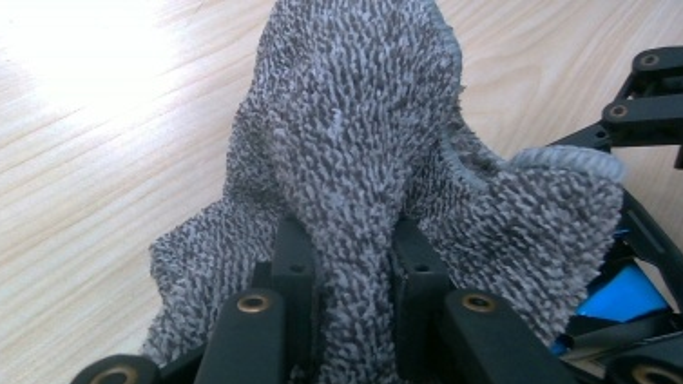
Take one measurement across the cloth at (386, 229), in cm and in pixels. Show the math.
Real size ≈ 9.5 cm
Edges: (229, 149), (568, 322)
Size in pixels = √((568 - 229)² + (322 - 149)²) = 381 px
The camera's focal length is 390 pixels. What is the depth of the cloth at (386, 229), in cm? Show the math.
Distance from the camera = focal length · real size / size in pixels = 390 · 9.5 / 381 = 9.7 cm
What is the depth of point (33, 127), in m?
0.172
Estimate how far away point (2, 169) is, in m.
0.159
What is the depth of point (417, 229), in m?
0.091
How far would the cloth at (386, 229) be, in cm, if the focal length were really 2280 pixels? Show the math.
Distance from the camera = focal length · real size / size in pixels = 2280 · 9.5 / 381 = 56.9 cm
